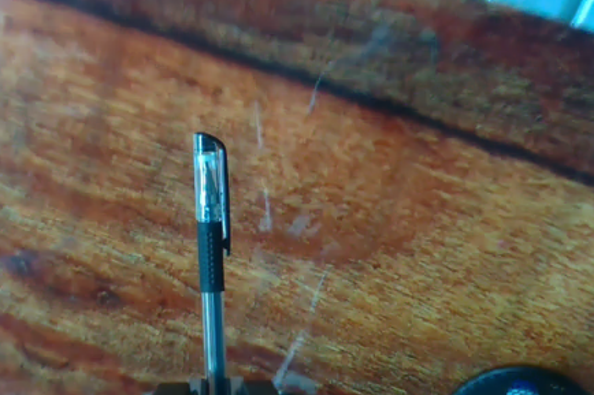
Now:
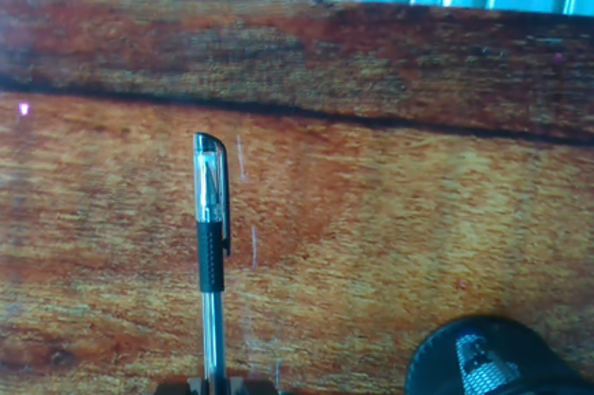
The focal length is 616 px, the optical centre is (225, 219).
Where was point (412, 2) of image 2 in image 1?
[578, 24]
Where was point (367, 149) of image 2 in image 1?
[478, 173]
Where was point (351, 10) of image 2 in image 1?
[505, 17]
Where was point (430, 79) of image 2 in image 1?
[571, 116]
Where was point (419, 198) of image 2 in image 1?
[517, 238]
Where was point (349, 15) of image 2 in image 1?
[502, 23]
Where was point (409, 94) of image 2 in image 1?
[543, 127]
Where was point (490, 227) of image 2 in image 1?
[583, 286]
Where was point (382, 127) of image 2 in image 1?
[501, 154]
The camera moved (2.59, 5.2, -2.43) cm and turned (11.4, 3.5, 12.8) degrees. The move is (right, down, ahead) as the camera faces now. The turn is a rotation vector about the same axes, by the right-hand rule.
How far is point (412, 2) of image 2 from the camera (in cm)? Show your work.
Same point in image 1: (578, 24)
Lens distortion: small
With the camera's turn undone = (578, 24) rotated by (-11.4, -3.5, -12.8) degrees = (479, 93)
Shift in y = 93 - 2 = 91 px
Pixels from centre = 93 - 219 = -126 px
Depth = (focal length · move down - pixels from centre · move ahead) / shift = (616 · 5.2 - (-126) · (-2.43)) / 91 = (3203.2 - 306.18) / 91 = 2897.02 / 91 = 31.8 cm
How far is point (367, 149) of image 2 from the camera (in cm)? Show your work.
Same point in image 1: (478, 173)
Lens distortion: small
With the camera's turn undone = (478, 173) rotated by (-11.4, -3.5, -12.8) degrees = (432, 245)
Shift in y = 245 - 149 = 96 px
Pixels from centre = 245 - 219 = 26 px
Depth = (focal length · move down - pixels from centre · move ahead) / shift = (616 · 5.2 - 26 · (-2.43)) / 96 = (3203.2 - (-63.18)) / 96 = 3266.38 / 96 = 34.0 cm
